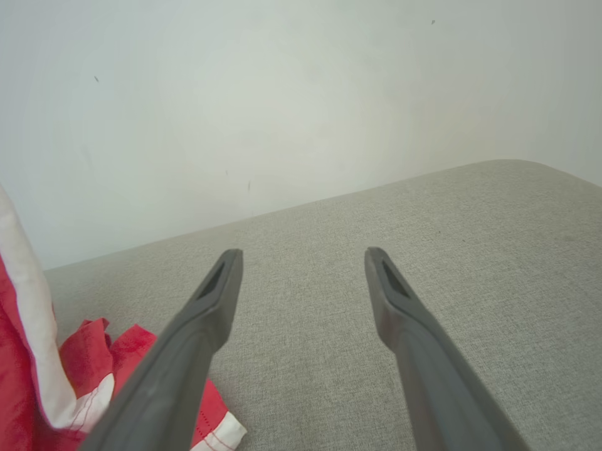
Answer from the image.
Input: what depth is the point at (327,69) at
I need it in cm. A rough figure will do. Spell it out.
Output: fifty-one centimetres
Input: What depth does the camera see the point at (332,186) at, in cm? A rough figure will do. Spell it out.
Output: sixty-one centimetres
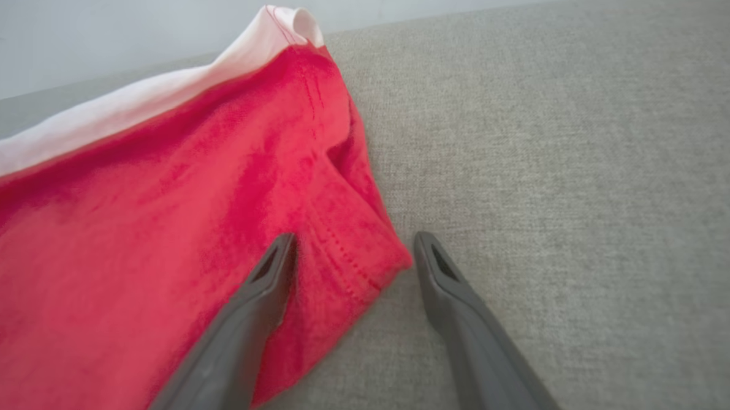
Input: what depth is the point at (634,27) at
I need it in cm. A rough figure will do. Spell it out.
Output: fourteen centimetres
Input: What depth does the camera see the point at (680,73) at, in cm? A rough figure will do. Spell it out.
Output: twelve centimetres
